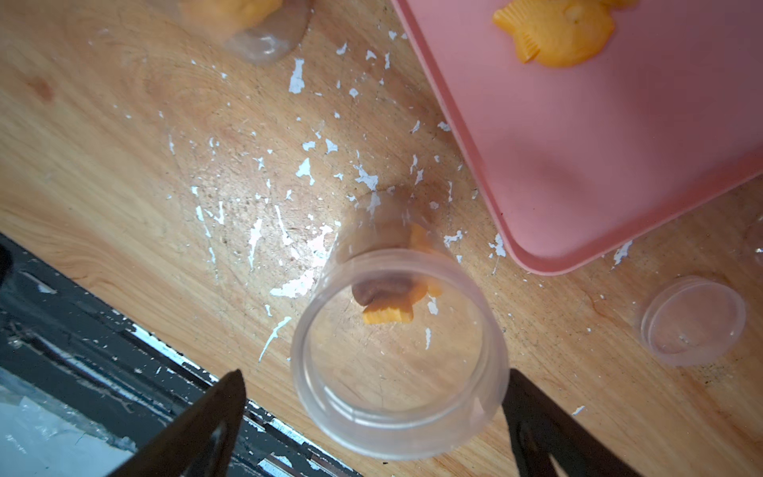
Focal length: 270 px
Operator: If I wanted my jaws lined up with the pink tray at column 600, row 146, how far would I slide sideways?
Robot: Right by 147 millimetres.
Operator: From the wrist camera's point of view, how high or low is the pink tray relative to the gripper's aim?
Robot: Up by 57 millimetres.
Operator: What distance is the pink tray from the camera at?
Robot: 175 millimetres.
